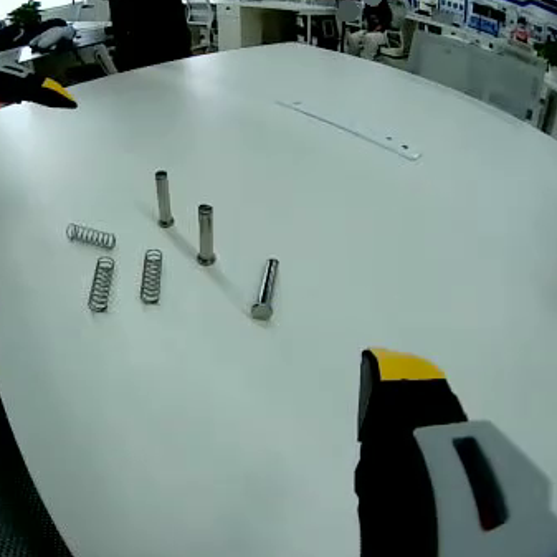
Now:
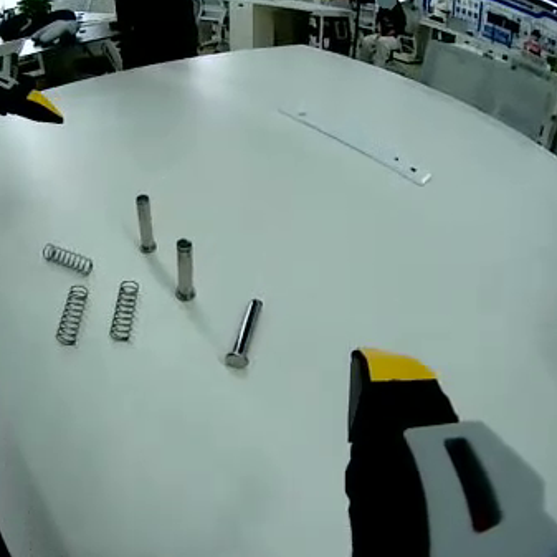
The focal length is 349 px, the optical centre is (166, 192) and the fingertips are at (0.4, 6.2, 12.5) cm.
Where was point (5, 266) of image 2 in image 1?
[30, 246]
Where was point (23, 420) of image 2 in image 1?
[59, 388]
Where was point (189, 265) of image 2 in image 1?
[210, 228]
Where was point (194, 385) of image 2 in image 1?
[218, 340]
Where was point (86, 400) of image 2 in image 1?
[121, 361]
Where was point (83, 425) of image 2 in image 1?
[119, 385]
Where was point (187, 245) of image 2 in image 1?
[208, 209]
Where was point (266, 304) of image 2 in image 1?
[281, 263]
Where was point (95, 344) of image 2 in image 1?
[124, 309]
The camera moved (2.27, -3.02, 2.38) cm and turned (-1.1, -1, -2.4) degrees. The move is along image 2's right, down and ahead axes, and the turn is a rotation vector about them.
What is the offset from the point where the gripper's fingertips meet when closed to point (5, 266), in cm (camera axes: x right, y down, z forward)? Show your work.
Same point in image 1: (30, 246)
Lens distortion: too large to triangulate
Estimated depth ≈ 31.8 cm
Right of the camera ≈ -16.1 cm
Down from the camera ≈ 7.4 cm
From the fingertips = (right, down, depth) − fingertips = (-16.1, 7.4, 31.8) − (0.4, 6.2, 12.5) = (-16.5, 1.2, 19.3) cm
Would closing now pinch that exact spot? no
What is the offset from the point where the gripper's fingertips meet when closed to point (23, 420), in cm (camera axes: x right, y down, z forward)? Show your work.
Same point in image 1: (59, 388)
Lens distortion: too large to triangulate
Estimated depth ≈ 19.0 cm
Right of the camera ≈ -9.9 cm
Down from the camera ≈ 15.9 cm
From the fingertips = (right, down, depth) − fingertips = (-9.9, 15.9, 19.0) − (0.4, 6.2, 12.5) = (-10.3, 9.7, 6.5) cm
Would closing now pinch that exact spot? no
